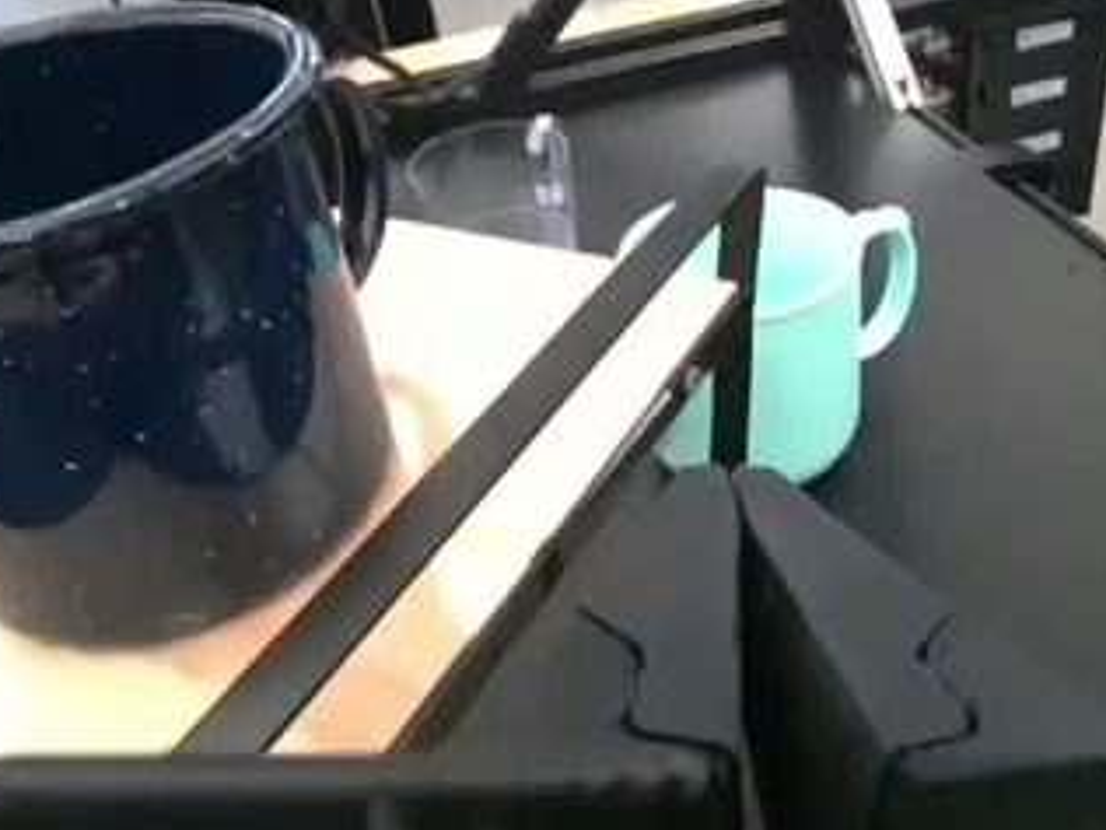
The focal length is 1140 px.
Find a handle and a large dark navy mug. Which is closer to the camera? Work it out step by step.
Handle: at (351, 159), depth ≈ 26.4 cm
Large dark navy mug: at (54, 218), depth ≈ 15.7 cm
Comparison: 15.7 < 26.4
Closer to the camera: large dark navy mug
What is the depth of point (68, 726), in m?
0.199
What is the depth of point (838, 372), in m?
0.419
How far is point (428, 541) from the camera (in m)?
0.178
